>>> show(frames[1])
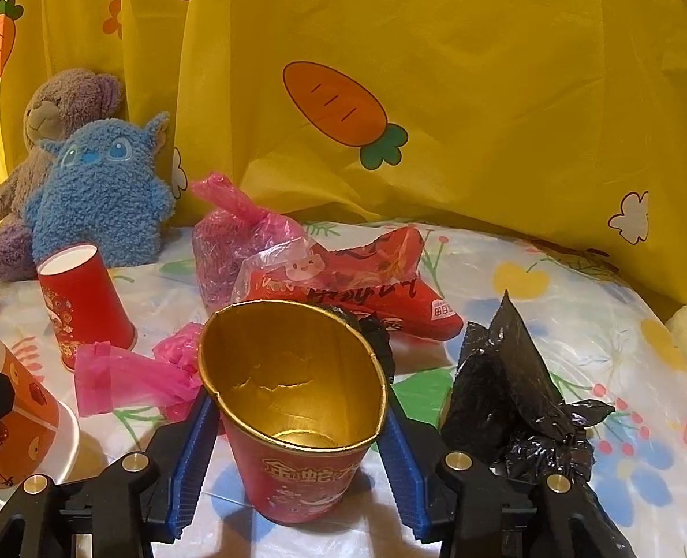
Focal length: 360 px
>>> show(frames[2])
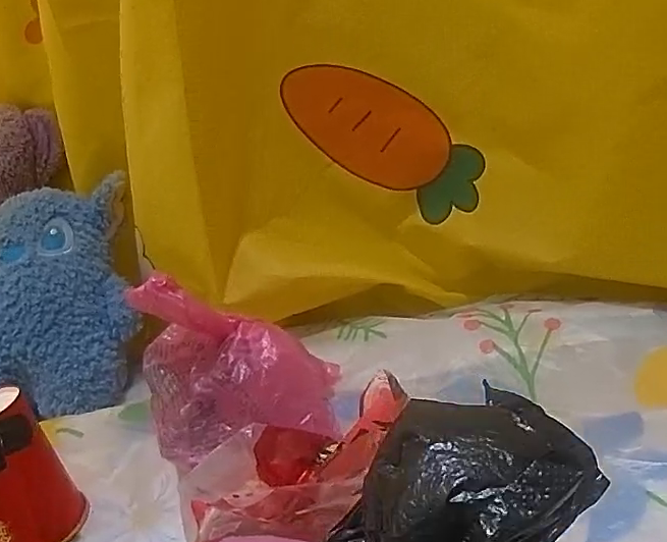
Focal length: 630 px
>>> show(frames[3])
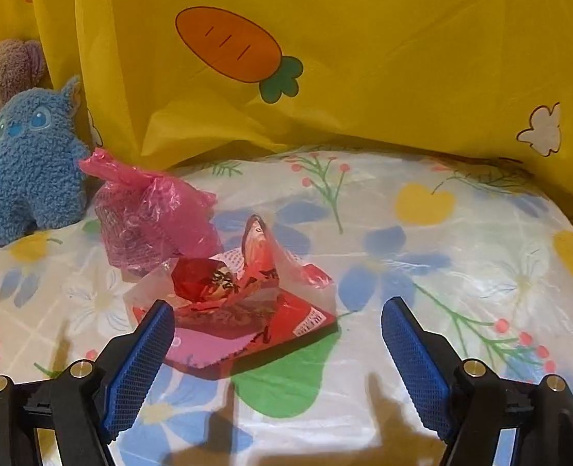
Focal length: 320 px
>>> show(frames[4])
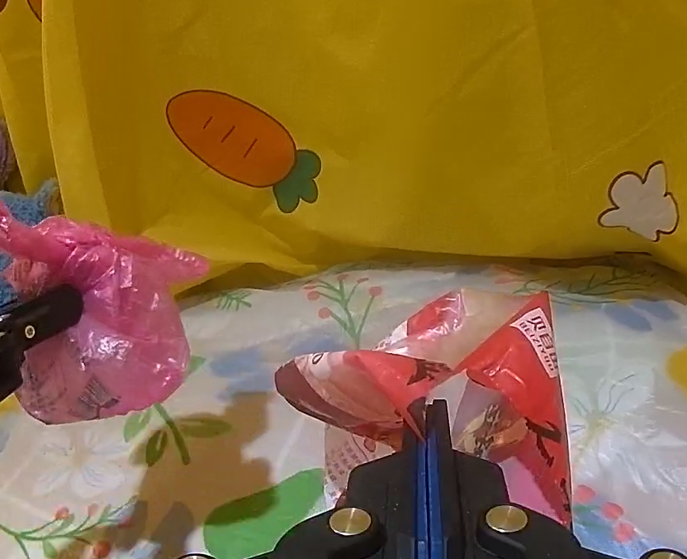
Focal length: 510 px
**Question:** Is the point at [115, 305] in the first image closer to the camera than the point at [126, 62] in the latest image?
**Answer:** yep

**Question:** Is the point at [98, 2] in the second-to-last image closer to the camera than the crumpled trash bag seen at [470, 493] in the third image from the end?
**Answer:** nope

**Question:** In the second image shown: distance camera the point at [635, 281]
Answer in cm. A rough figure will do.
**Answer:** 39

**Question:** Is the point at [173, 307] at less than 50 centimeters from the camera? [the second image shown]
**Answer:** yep

